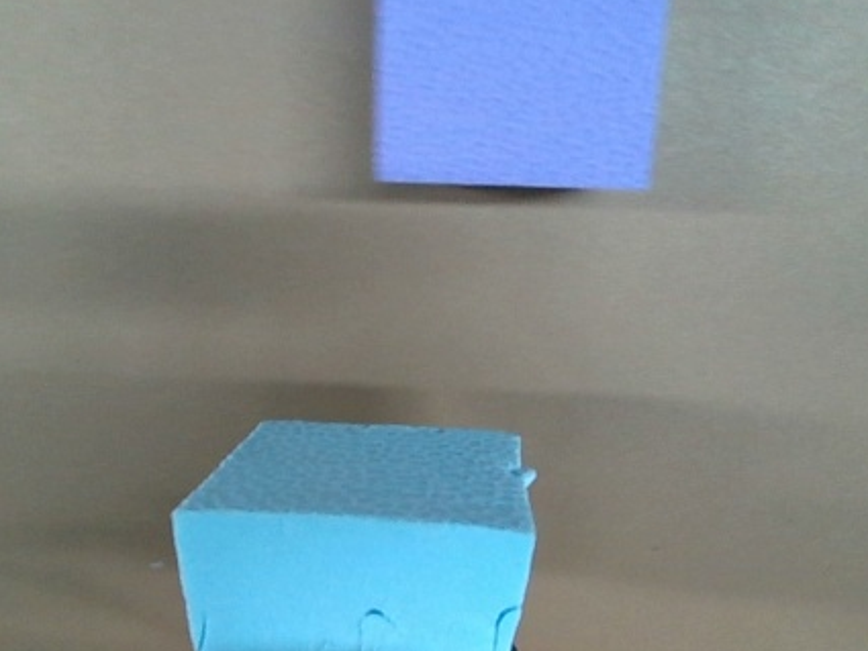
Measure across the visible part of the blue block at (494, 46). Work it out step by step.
Real size ≈ 5.7 cm
Opposite edges: (376, 43), (662, 51)
Size in the image = √((662 − 376)² + (51 − 43)²) = 286 px
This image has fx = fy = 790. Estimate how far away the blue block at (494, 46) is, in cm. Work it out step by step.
Depth = focal length × real size ÷ size in the image = 790 × 5.7 ÷ 286 = 15.7 cm
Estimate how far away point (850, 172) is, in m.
0.21
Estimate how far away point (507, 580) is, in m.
0.12
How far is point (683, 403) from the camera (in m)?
0.24
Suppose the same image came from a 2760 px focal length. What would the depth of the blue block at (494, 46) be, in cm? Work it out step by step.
Depth = focal length × real size ÷ size in the image = 2760 × 5.7 ÷ 286 = 55.0 cm
